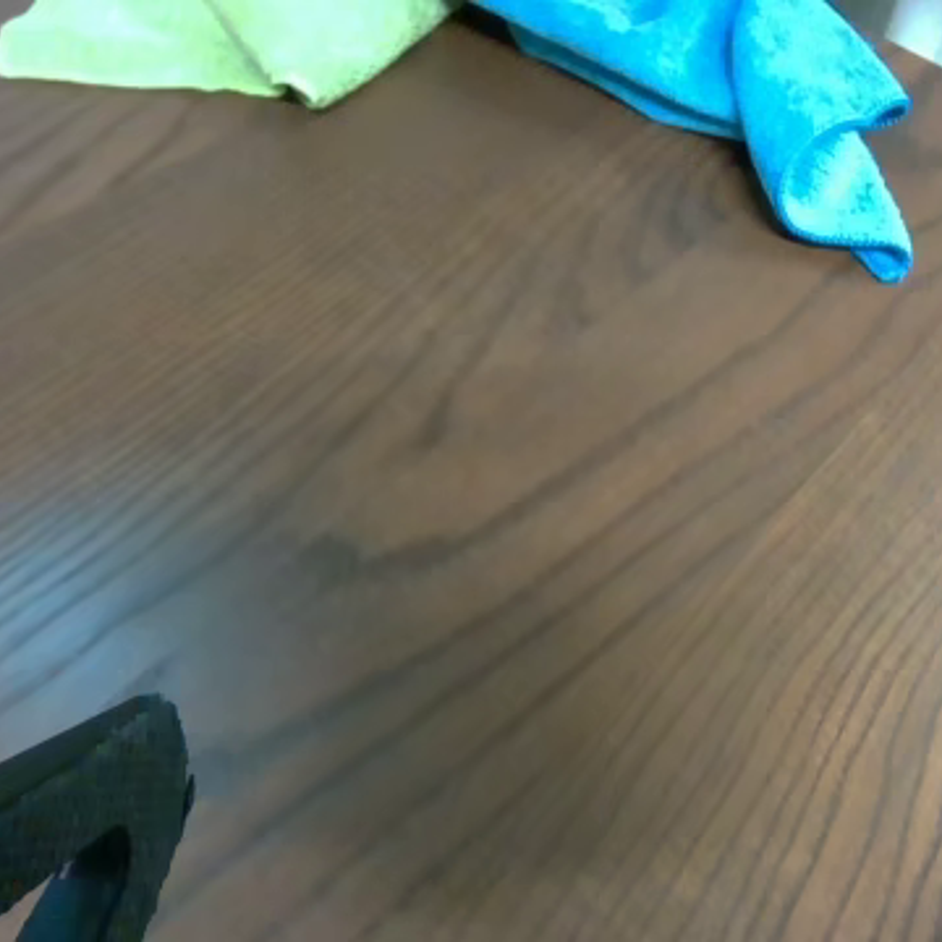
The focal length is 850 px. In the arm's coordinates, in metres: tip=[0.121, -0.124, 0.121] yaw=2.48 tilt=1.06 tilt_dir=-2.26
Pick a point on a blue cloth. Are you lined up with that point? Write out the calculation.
Blue cloth: at (752, 69)
Spot straight below the gripper: below the image
Error right in the image ≈ 0.066 m
Error up in the image ≈ 0.309 m
Image right, in the arm's axes = (cos(yaw), sin(yaw)) = (cos(2.48), sin(2.48)) = (-0.789, 0.614)
Image up, in the arm's axes = (-sin(yaw), cos(yaw)) = (-0.614, -0.789)
Move = error right * image right + error up * image up = 0.066 * (-0.789, 0.614) + 0.309 * (-0.614, -0.789) = (-0.242, -0.203) m
Goal = tip + move = (0.121, -0.124) + (-0.242, -0.203) = (-0.121, -0.327) m
Length of the move = sqrt((-0.242)^2 + (-0.203)^2) = 0.316 m
Lined up (within 0.02 m)? 0.316 >= 0.02, so no
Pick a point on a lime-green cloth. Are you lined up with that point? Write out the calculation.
Lime-green cloth: at (260, 48)
Spot straight below the gripper: below the image
Error right in the image ≈ -0.140 m
Error up in the image ≈ 0.325 m
Image right, in the arm's axes = (cos(yaw), sin(yaw)) = (cos(2.48), sin(2.48)) = (-0.789, 0.614)
Image up, in the arm's axes = (-sin(yaw), cos(yaw)) = (-0.614, -0.789)
Move = error right * image right + error up * image up = -0.140 * (-0.789, 0.614) + 0.325 * (-0.614, -0.789) = (-0.089, -0.342) m
Goal = tip + move = (0.121, -0.124) + (-0.089, -0.342) = (0.032, -0.466) m
Length of the move = sqrt((-0.089)^2 + (-0.342)^2) = 0.353 m
Lined up (within 0.02 m)? 0.353 >= 0.02, so no
